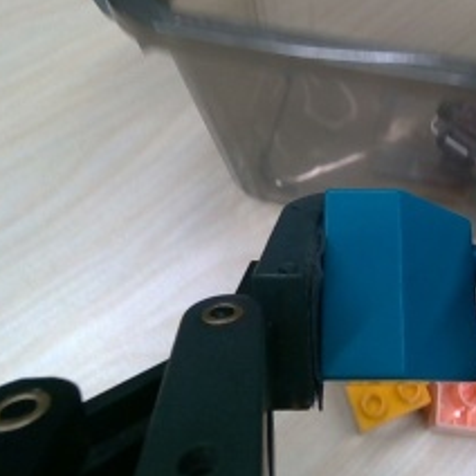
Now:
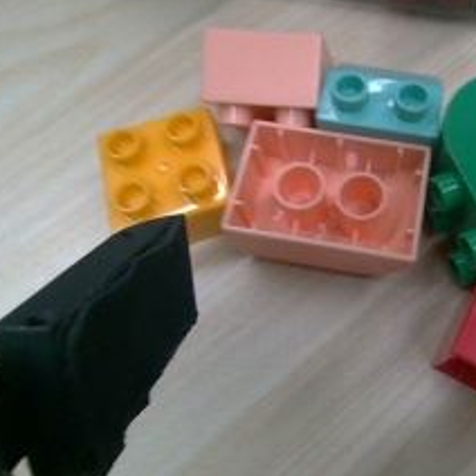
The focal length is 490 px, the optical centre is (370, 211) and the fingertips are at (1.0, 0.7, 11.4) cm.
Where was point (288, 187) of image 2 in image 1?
[468, 393]
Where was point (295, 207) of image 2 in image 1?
[475, 408]
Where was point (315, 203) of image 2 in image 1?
out of view
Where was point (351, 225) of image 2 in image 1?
out of view
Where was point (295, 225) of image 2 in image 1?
[472, 417]
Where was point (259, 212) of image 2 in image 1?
[451, 410]
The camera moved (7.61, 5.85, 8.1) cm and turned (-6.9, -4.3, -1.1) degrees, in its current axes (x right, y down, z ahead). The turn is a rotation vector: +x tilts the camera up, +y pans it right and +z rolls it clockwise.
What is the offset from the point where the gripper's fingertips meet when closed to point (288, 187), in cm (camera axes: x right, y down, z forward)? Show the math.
Match in image 1: (468, 393)
Lens distortion: small
Corrected for the turn = (468, 393) rotated by (6.9, 4.3, 1.1) degrees = (500, 333)
Parallax in x = 500 − 288 = 212 px
Pixels from centre = 500 − 370 = 130 px
Depth = (focal length × move right − pixels from centre × move ahead) ÷ parallax = (490 × 7.61 − 130 × 8.1) ÷ 212 = (3728.9 − 1053) ÷ 212 = 2675.9 ÷ 212 = 12.6 cm
Right of the camera = (x − centre x) × depth ÷ focal length = (288 − 370) × 12.6 ÷ 490 = -2.1 cm
Down from the camera = (y − centre y) × depth ÷ focal length = (187 − 211) × 12.6 ÷ 490 = -0.6 cm
From the fingertips = (right, down, depth) − fingertips = (-2.1, -0.6, 12.6) − (1.0, 0.7, 11.4) = (-3.1, -1.3, 1.2) cm
Between the fingers? no
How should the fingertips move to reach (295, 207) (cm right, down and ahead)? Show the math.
Match in image 1: (475, 408)
Lens distortion: small
Corrected for the turn = (475, 408) rotated by (6.9, 4.3, 1.1) degrees = (506, 347)
Parallax in x = 506 − 295 = 211 px
Pixels from centre = 506 − 370 = 136 px
Depth = (focal length × move right − pixels from centre × move ahead) ÷ parallax = (490 × 7.61 − 136 × 8.1) ÷ 211 = (3728.9 − 1101.6) ÷ 211 = 2627.3 ÷ 211 = 12.5 cm
Right of the camera = (x − centre x) × depth ÷ focal length = (295 − 370) × 12.5 ÷ 490 = -1.9 cm
Down from the camera = (y − centre y) × depth ÷ focal length = (207 − 211) × 12.5 ÷ 490 = -0.1 cm
From the fingertips = (right, down, depth) − fingertips = (-1.9, -0.1, 12.5) − (1.0, 0.7, 11.4) = (-2.9, -0.8, 1.1) cm
Between the fingers? maybe
